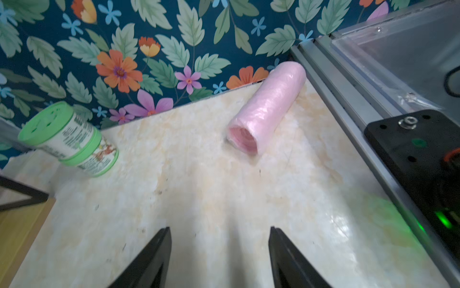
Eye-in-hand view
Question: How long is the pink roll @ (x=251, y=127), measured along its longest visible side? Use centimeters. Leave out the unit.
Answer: 14.9

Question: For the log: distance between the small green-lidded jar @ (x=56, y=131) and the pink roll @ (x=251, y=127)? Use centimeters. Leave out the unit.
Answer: 25.9

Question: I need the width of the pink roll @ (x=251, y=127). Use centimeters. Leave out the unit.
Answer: 4.9

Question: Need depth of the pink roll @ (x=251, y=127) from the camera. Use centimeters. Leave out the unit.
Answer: 19.2

